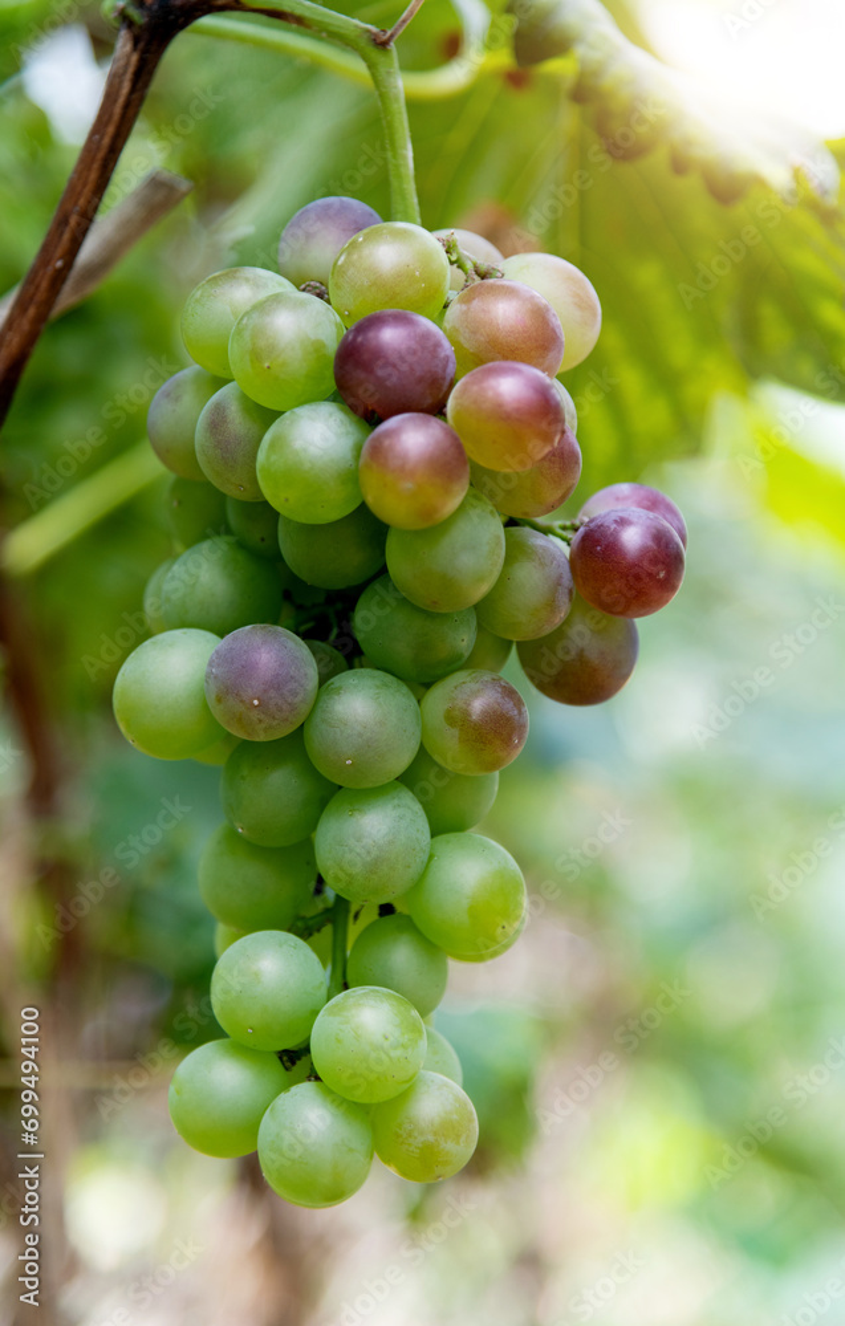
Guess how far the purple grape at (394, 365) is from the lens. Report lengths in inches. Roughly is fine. 7 inches
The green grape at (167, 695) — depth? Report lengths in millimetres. 209 millimetres
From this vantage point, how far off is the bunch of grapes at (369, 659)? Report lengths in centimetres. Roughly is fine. 22 centimetres
